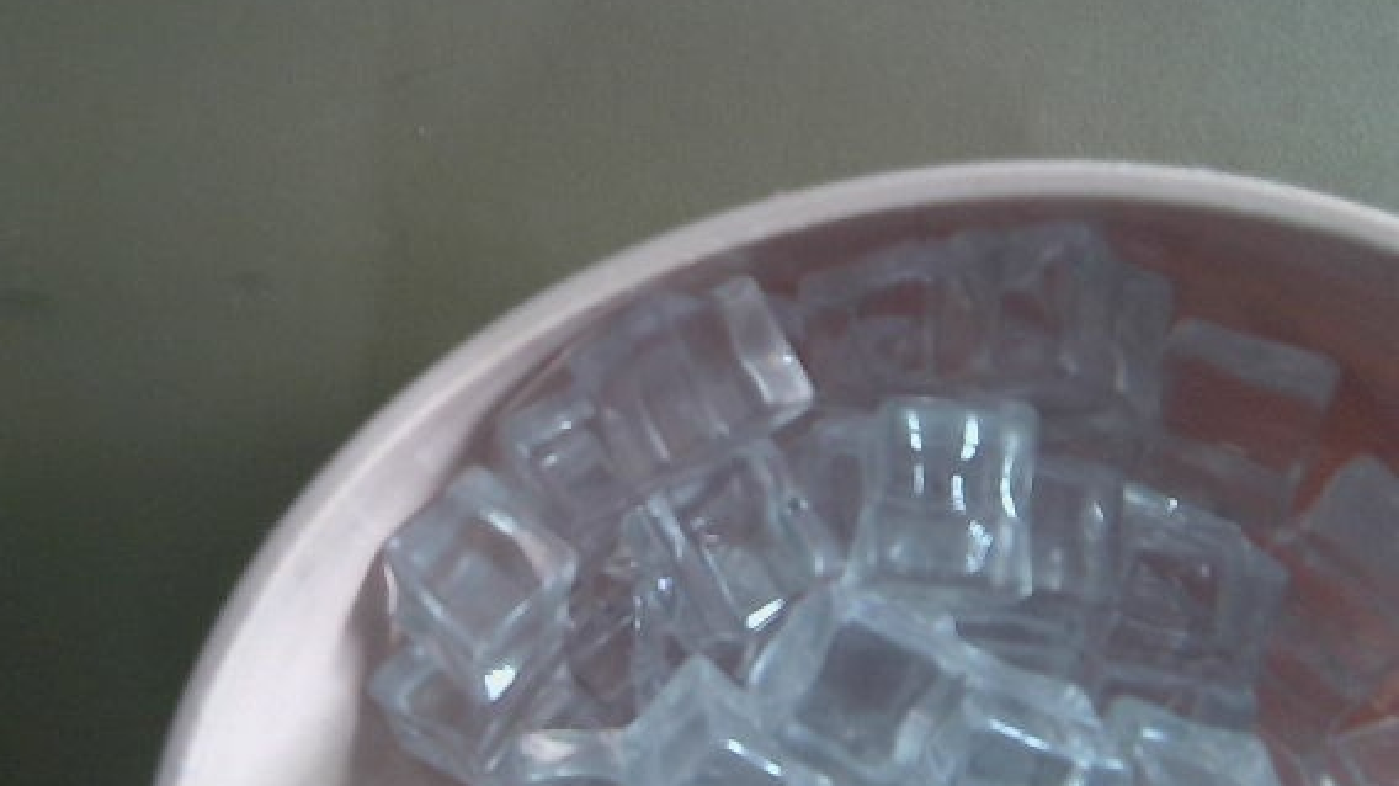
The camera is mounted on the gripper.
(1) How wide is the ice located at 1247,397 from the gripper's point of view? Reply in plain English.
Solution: Around 2.2 cm, I'd say.
